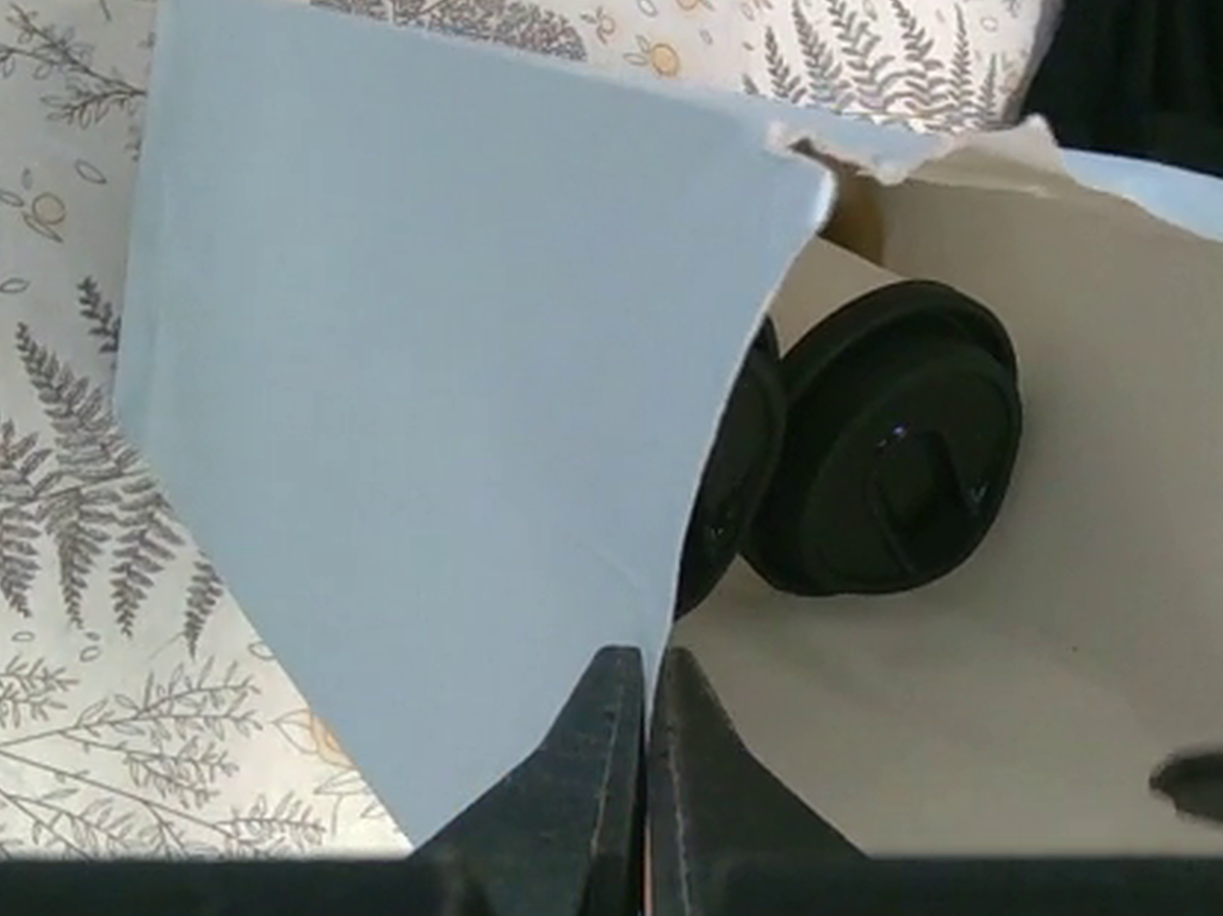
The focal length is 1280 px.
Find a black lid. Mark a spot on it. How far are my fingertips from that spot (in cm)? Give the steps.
Where the fingertips would meet: at (652, 656), depth ≈ 14.9 cm
Black lid: at (902, 385), depth ≈ 28.8 cm
Ahead = object depth − fingertip depth = 28.8 − 14.9 = 13.9 cm
Right of the fingertips ≈ 5.5 cm
Down from the fingertips ≈ -4.4 cm
Straight-line distance = √(ahead² + right² + down²) = √(13.9² + 5.5² + (-4.4)²) = 15.6 cm
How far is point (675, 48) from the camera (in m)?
0.43
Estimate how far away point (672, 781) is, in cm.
10.1
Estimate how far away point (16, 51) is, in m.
0.31
